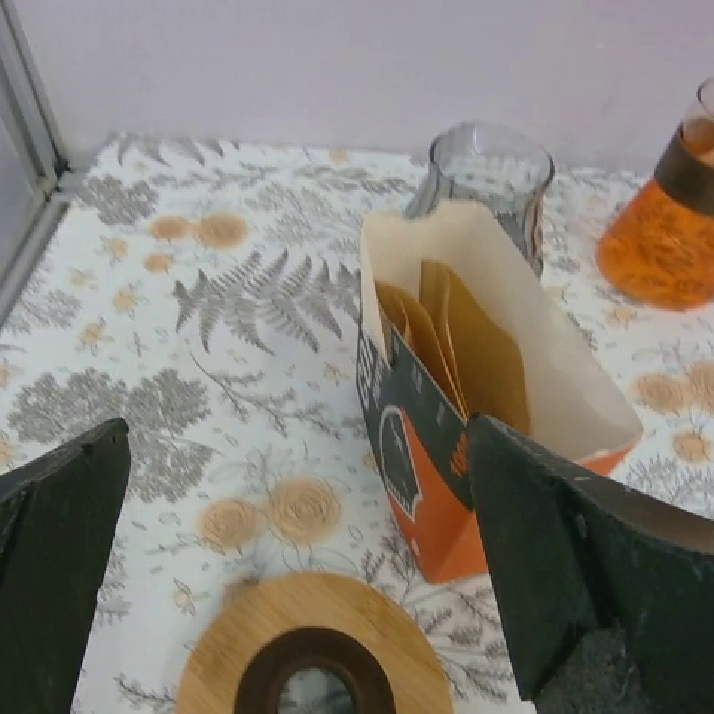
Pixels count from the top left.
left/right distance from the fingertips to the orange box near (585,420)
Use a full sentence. The side-to-side move that centers the gripper on the orange box near (585,420) is 111 millimeters to the right.
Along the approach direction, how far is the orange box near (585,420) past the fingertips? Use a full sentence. Ignoring sideways offset, the orange box near (585,420) is ahead of the fingertips along the approach axis by 45 millimeters.
